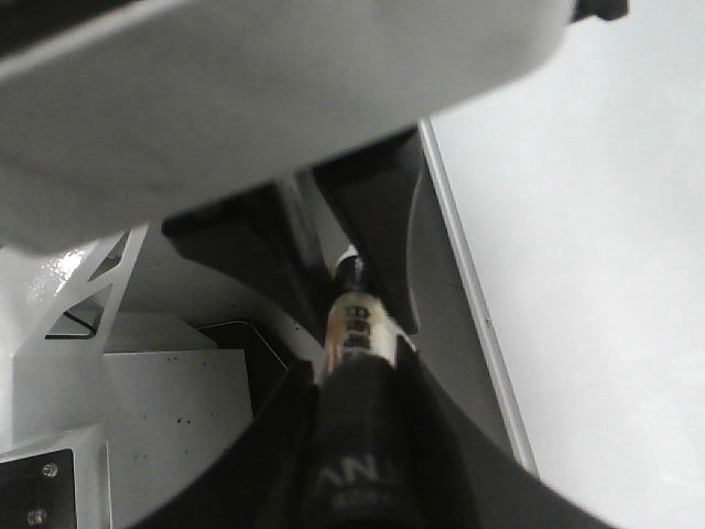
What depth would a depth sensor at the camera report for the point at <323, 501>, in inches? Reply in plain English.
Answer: Looks like 2.6in.
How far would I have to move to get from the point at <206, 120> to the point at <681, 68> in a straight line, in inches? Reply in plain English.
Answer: Somewhere around 14.0in.
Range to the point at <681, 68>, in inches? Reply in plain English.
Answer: I'd estimate 13.1in.
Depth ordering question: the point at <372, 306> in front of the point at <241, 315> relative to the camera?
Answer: Yes.
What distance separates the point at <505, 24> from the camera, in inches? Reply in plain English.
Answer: 2.8in or so.
